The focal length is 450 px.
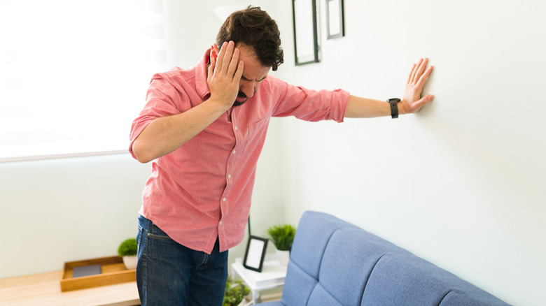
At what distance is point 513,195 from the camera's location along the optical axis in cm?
120

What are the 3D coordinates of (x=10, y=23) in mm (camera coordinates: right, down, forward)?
(-1420, -701, 2418)

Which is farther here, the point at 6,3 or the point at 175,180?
the point at 6,3

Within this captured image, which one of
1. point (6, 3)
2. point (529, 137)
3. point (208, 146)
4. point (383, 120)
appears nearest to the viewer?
point (529, 137)

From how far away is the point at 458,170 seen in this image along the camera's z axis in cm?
138

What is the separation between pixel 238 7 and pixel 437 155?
1.53m

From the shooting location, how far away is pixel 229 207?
1582 mm

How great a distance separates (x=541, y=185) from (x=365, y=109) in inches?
25.6

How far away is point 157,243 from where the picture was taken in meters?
1.47

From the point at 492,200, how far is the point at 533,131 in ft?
0.77

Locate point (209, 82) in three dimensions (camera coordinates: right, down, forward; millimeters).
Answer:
(-172, -191, 1218)

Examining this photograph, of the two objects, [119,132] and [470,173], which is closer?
[470,173]

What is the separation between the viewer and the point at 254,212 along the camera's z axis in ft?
9.59

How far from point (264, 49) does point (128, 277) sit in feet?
5.72

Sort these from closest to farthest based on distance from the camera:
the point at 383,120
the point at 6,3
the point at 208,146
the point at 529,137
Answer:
1. the point at 529,137
2. the point at 208,146
3. the point at 383,120
4. the point at 6,3

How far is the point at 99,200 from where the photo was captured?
2654mm

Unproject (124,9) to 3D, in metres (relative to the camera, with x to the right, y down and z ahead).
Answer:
(-0.86, -0.83, 2.59)

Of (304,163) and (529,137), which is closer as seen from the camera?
(529,137)

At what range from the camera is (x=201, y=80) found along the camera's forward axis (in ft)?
4.40

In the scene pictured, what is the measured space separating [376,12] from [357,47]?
19cm

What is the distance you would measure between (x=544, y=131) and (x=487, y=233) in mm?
346

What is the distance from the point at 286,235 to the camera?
2498 millimetres

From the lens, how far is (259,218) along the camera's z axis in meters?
2.93
